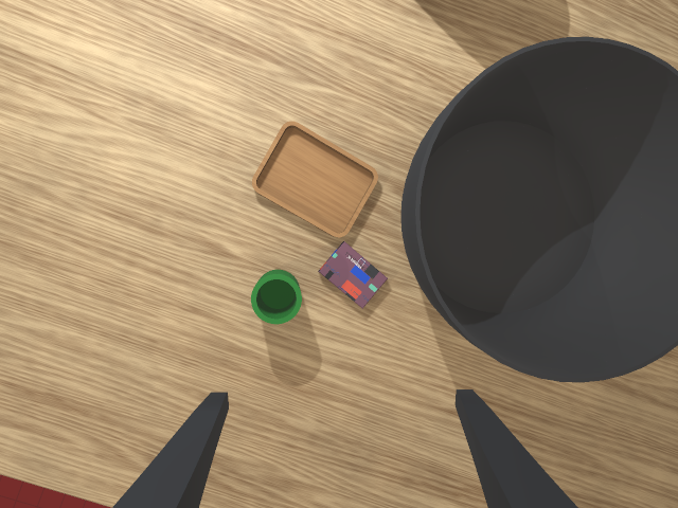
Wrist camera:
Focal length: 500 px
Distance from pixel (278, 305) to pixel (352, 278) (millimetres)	78
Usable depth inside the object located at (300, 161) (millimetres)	11
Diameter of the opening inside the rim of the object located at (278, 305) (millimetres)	35
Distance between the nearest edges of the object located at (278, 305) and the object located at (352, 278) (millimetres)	23
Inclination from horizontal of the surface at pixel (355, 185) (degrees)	0
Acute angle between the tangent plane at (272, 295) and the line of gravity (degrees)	90
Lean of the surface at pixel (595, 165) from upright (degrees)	21
